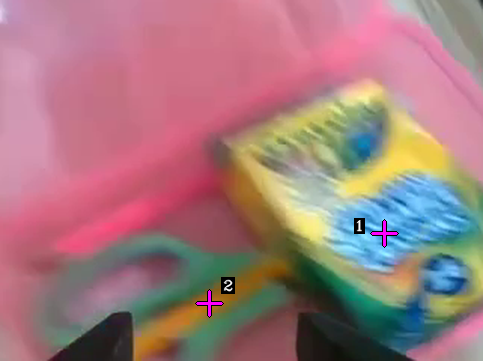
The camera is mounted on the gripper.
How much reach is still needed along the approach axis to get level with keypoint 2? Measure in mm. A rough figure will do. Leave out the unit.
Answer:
84
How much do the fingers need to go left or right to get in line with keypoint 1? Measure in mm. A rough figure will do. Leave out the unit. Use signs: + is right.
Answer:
63
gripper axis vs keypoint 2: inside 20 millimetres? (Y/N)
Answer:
N.
